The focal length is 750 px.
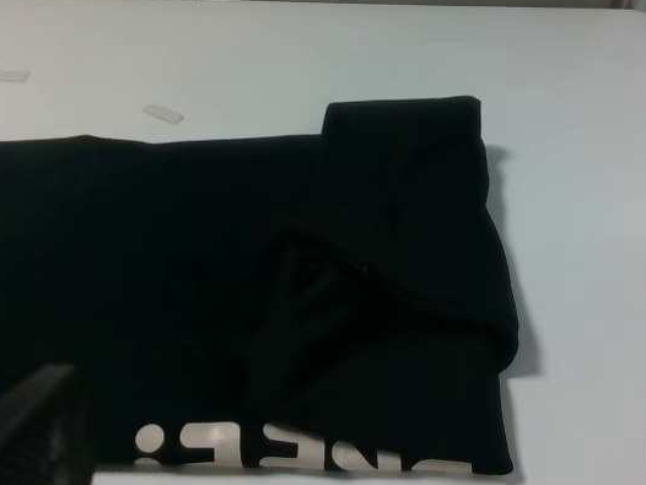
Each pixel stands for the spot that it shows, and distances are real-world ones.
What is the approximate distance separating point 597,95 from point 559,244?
17.5cm

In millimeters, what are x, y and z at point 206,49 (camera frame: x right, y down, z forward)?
(-97, -162, 632)

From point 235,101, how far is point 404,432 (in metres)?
0.308

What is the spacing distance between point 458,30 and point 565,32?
0.095m

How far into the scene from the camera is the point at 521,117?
580mm

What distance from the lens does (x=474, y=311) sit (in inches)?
16.67

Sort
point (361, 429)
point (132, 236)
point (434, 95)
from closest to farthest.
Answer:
point (361, 429) → point (132, 236) → point (434, 95)

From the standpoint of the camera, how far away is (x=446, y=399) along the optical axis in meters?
0.399

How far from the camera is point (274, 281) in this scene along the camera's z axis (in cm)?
43.1

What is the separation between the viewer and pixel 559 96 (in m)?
0.599

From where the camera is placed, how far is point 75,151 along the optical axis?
53.5cm

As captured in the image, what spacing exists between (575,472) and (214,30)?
1.507ft

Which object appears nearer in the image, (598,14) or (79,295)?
(79,295)

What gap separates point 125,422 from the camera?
40.0 cm

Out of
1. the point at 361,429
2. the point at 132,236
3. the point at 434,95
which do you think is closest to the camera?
the point at 361,429

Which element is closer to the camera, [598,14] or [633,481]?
[633,481]

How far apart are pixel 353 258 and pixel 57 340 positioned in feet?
0.567

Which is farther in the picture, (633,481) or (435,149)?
(435,149)

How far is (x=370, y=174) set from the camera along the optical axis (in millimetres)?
492

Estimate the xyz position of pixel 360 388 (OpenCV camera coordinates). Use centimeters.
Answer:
(2.0, 7.7, 39.5)

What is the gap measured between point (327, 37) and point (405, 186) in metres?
0.221

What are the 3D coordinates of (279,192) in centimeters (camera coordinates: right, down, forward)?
(-2.9, -3.4, 50.6)

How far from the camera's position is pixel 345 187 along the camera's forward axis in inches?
19.01
